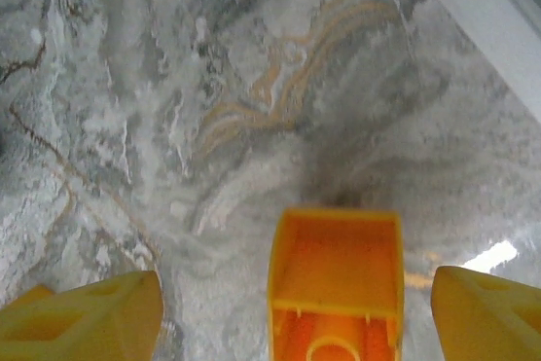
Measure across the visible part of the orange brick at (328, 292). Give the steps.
Physical size ≈ 3.2 cm
Edges: (268, 292), (403, 292)
Size in the image = 403 − 268 = 135 px
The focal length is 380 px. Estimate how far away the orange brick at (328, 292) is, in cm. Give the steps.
Depth = focal length × physical size / size in the image = 380 × 3.2 / 135 = 9.0 cm
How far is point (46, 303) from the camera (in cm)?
7.3
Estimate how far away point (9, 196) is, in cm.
15.1
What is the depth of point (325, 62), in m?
0.12
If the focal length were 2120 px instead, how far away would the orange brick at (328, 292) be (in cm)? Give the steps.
Depth = focal length × physical size / size in the image = 2120 × 3.2 / 135 = 50.3 cm
